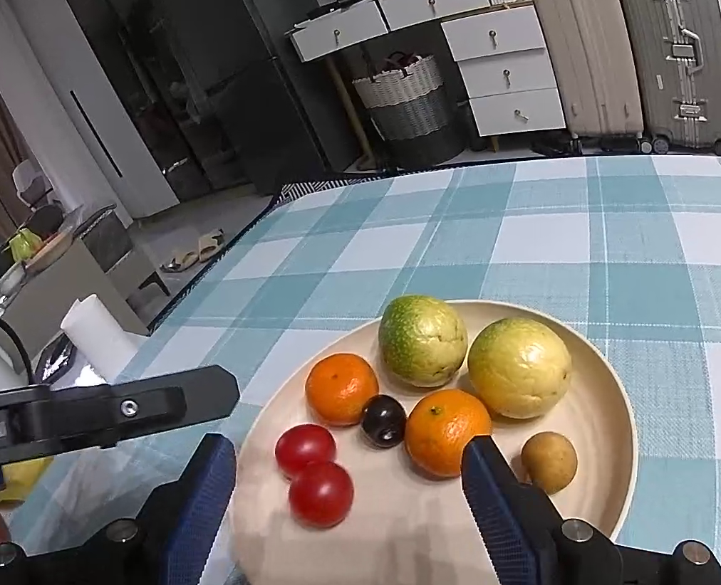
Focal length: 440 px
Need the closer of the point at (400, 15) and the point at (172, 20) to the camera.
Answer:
The point at (400, 15).
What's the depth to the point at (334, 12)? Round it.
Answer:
1.5 meters.
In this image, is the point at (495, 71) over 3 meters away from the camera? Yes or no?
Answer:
No.
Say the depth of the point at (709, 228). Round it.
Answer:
0.3 meters.
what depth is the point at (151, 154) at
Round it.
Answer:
2.7 meters.
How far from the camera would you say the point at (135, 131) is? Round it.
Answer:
2.6 meters.
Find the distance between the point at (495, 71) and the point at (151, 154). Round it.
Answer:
2.3 meters.
